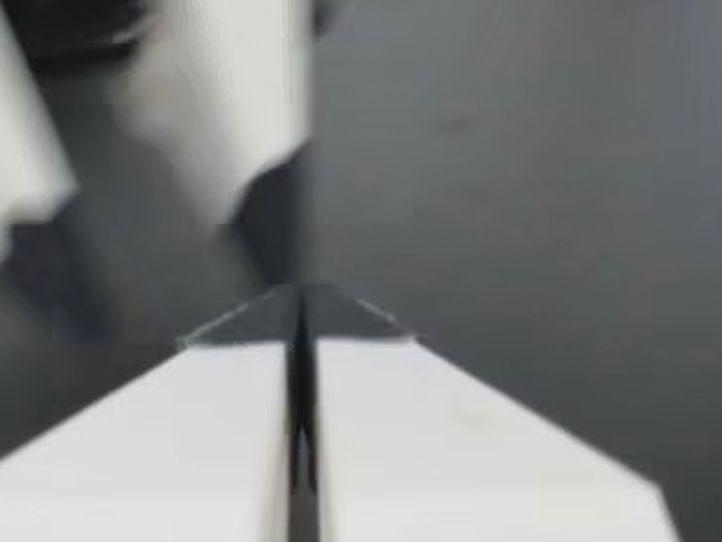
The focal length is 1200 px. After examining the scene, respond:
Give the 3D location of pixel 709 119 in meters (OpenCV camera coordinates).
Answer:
(0.150, -0.065, 0.531)

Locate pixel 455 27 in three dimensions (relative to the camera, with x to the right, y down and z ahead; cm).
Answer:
(4.3, -11.1, 55.6)

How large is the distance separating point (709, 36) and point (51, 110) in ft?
0.980

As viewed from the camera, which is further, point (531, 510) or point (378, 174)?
point (378, 174)

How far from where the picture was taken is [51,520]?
0.215ft

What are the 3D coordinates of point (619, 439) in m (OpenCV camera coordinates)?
(0.091, 0.060, 0.427)

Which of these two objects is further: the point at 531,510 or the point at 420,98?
the point at 420,98

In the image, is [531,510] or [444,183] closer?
[531,510]

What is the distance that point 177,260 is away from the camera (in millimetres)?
462

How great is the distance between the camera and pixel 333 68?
1.753 ft

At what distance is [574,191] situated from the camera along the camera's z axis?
49.9 centimetres

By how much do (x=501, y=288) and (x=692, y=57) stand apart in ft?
0.546

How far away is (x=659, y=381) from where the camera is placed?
17.47 inches

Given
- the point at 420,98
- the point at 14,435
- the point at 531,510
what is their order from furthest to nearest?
the point at 420,98, the point at 14,435, the point at 531,510

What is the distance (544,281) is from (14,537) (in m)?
0.414

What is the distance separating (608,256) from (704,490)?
10.4 cm

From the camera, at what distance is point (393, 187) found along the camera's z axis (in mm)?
495

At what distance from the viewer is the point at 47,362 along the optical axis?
43.2 cm

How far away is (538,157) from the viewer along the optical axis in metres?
0.509

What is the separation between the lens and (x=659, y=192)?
0.502 metres

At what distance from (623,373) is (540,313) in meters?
0.038

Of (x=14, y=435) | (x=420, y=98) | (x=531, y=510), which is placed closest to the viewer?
(x=531, y=510)

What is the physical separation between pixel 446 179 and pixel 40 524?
0.440 m
